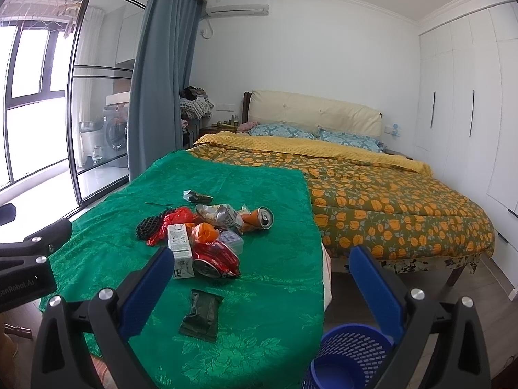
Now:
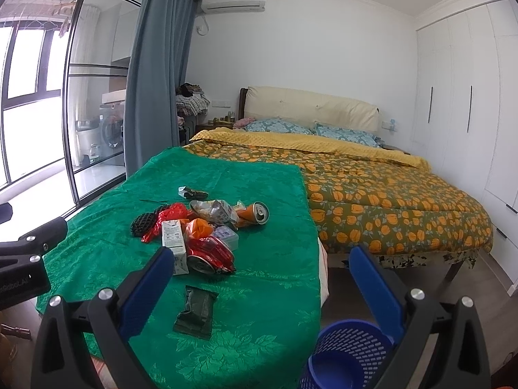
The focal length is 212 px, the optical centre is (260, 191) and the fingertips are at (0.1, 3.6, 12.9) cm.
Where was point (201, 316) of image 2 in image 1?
[207, 319]
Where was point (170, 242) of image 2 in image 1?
[176, 246]
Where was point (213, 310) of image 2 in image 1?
[218, 313]
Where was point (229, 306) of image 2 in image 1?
[234, 309]
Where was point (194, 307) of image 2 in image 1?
[199, 310]
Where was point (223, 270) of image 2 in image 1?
[229, 274]
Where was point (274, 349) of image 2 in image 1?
[279, 352]
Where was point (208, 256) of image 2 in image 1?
[214, 260]
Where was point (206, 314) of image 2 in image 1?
[212, 318]
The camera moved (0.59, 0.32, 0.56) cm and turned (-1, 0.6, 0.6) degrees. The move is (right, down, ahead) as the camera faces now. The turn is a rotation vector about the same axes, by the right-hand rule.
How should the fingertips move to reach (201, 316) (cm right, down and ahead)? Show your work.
In image 1: (207, 319)
Lens distortion: too large to triangulate
Depth: about 24.7 cm
Right of the camera: about -8.2 cm
Down from the camera: about 17.2 cm
From the fingertips = (right, down, depth) - fingertips = (-8.2, 17.2, 24.7) - (0.1, 3.6, 12.9) = (-8.3, 13.6, 11.8) cm
Is that point where the fingertips would close? no
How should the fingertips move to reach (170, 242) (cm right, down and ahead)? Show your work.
In image 1: (176, 246)
Lens distortion: small
Corrected for the turn = (176, 246) rotated by (1, -0.6, -0.6) degrees = (174, 243)
Shift in x = 174 - 170 = 4 px, too small to triangulate
Depth: about 33.1 cm
Right of the camera: about -15.5 cm
Down from the camera: about 8.7 cm
From the fingertips = (right, down, depth) - fingertips = (-15.5, 8.7, 33.1) - (0.1, 3.6, 12.9) = (-15.6, 5.1, 20.2) cm
Is that point where the fingertips would close? no
